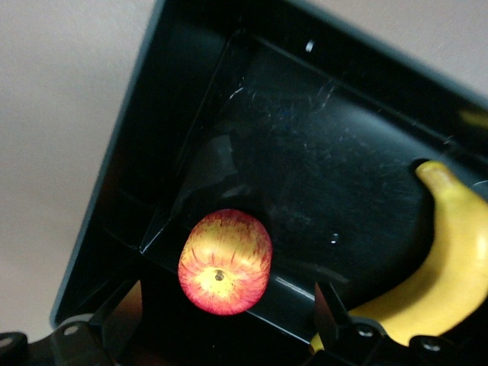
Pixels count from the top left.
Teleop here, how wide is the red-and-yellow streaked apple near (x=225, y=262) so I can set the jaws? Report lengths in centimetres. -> 6.3 centimetres.
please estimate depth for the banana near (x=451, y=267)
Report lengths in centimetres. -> 20.7 centimetres.
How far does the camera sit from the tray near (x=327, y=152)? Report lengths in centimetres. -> 23.2 centimetres.
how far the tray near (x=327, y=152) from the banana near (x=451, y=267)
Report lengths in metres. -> 0.119 metres.
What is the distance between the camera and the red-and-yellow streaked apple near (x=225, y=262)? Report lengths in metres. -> 0.198 metres.
